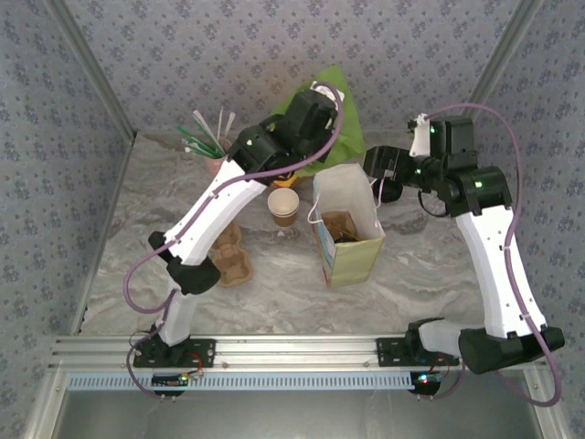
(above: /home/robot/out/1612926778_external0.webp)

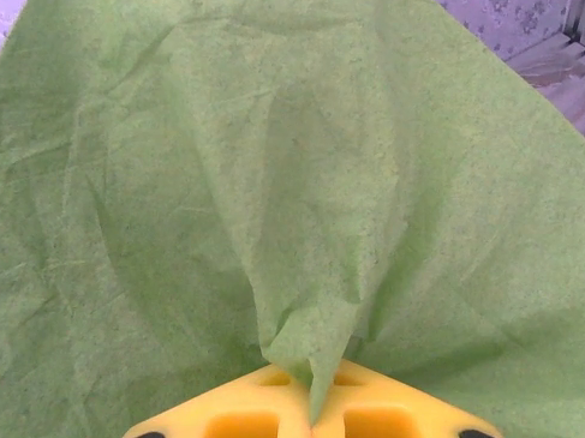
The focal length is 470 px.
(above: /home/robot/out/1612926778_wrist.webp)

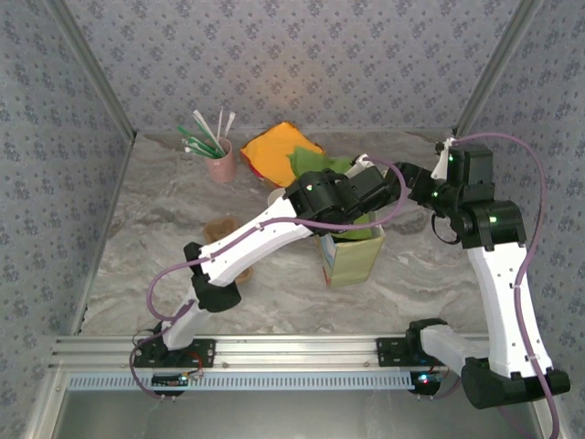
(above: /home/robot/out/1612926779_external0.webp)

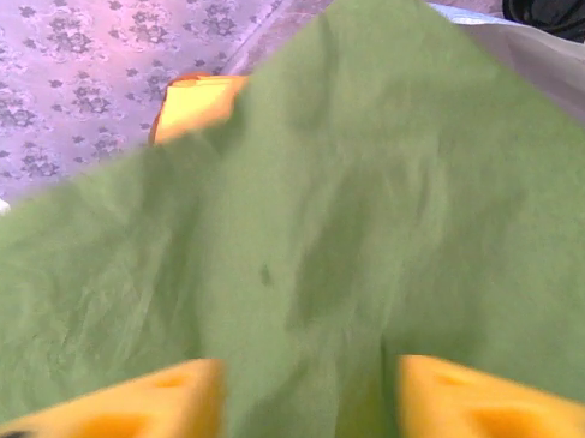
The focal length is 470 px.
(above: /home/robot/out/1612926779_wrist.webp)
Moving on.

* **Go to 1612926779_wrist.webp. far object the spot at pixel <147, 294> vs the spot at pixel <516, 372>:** The spot at pixel <147, 294>
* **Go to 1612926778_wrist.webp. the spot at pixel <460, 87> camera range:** 10.6 centimetres
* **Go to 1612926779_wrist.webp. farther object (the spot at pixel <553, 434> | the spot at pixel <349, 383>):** The spot at pixel <349, 383>
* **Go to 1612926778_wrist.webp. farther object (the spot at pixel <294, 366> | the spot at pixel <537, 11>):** The spot at pixel <537, 11>
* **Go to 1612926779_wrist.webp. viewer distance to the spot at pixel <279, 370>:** 12.2 centimetres
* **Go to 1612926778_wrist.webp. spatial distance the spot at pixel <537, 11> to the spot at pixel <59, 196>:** 72.0 centimetres
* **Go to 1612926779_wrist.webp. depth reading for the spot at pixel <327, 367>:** 11.9 centimetres
